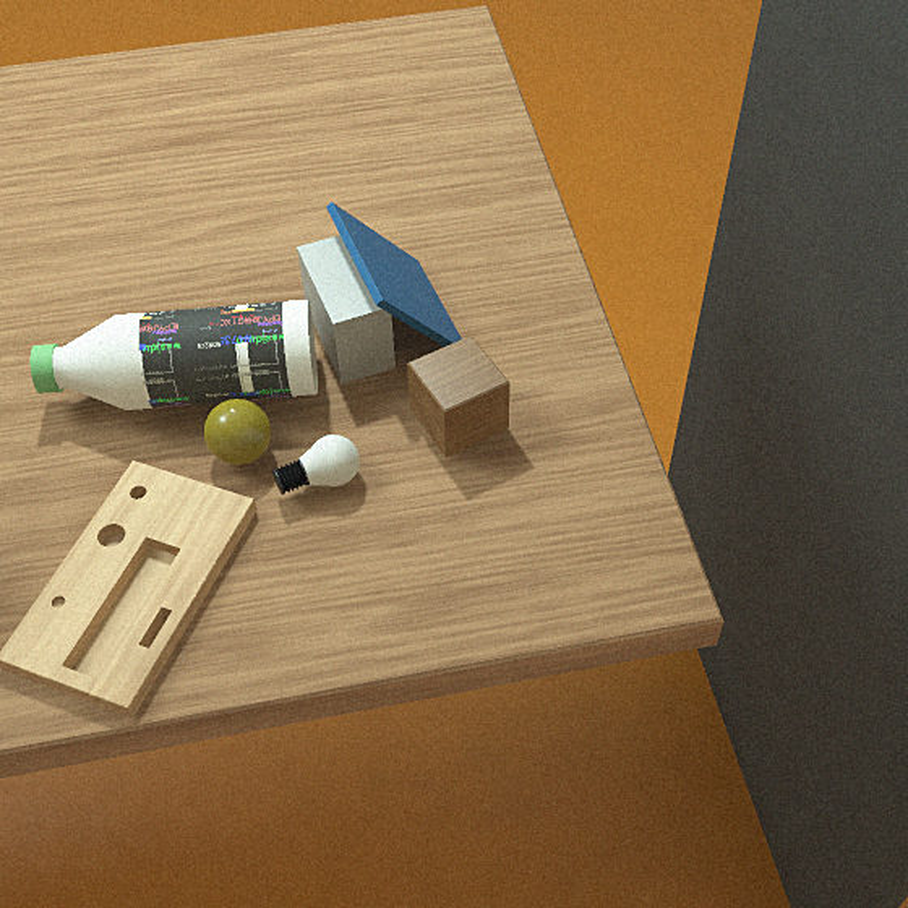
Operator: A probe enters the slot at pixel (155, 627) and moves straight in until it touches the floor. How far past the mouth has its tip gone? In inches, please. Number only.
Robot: 0.4
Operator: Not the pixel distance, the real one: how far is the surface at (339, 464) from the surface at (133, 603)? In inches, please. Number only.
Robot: 5.5
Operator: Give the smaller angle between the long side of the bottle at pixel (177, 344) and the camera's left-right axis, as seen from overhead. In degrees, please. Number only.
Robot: 6
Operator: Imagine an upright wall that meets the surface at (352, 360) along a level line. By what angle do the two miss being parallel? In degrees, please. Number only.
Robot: 0
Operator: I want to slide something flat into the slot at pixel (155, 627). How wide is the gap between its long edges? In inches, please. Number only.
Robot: 0.3
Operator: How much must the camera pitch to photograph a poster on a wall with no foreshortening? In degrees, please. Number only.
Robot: 52
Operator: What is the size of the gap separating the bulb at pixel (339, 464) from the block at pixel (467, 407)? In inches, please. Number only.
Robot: 1.9
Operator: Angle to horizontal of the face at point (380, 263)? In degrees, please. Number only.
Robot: 52
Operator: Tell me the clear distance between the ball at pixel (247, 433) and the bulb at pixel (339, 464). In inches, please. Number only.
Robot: 0.6
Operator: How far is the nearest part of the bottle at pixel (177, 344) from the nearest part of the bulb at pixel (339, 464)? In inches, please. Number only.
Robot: 1.5
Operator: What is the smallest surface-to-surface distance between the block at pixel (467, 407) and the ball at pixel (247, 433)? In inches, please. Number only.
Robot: 3.5
